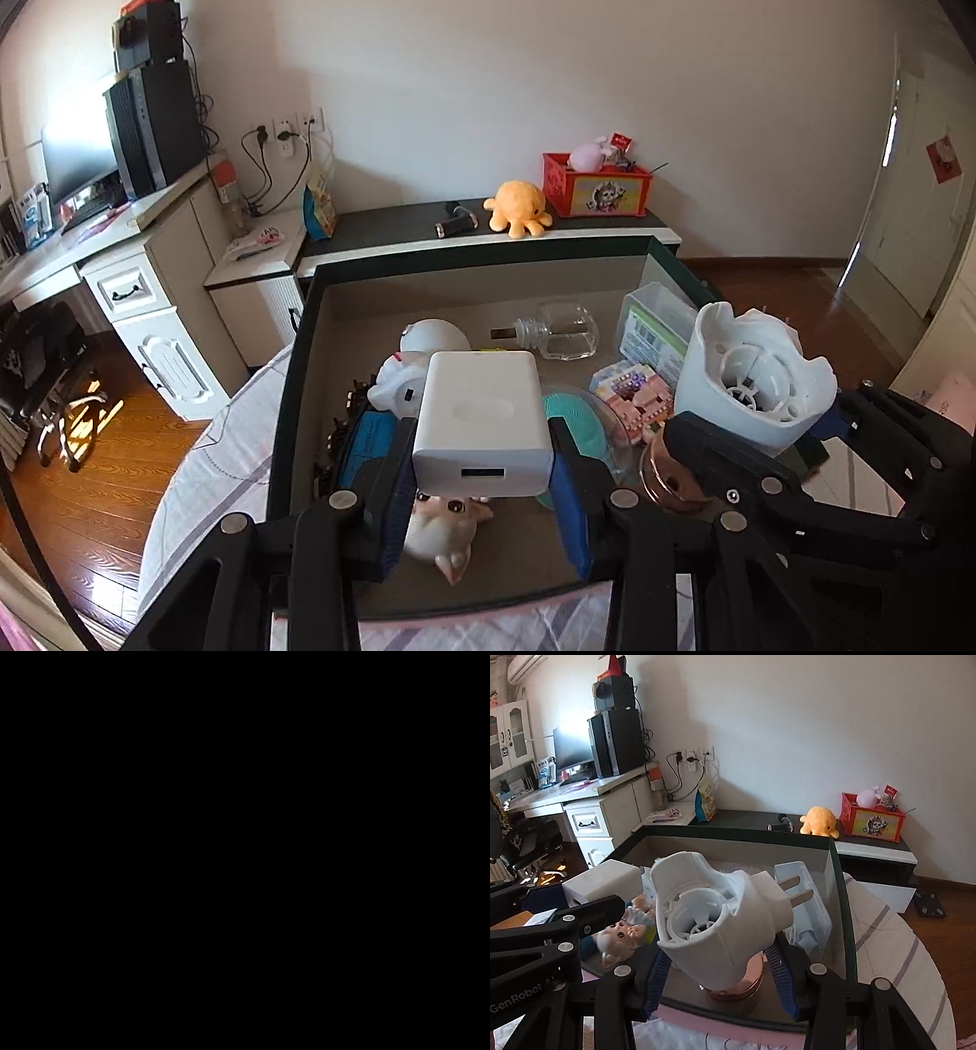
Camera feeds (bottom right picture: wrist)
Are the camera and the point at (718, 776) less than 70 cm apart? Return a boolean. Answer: False
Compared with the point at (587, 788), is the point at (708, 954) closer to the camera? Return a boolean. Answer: True
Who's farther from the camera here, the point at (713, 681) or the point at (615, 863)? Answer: The point at (713, 681).
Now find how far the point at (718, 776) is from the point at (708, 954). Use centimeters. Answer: Approximately 130.8 cm.
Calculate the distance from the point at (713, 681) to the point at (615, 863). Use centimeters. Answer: Approximately 127.3 cm.
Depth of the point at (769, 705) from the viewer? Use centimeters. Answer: Approximately 102.3 cm.
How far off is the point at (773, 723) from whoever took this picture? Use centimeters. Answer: Approximately 107.1 cm.
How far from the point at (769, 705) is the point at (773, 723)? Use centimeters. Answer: Approximately 10.4 cm.
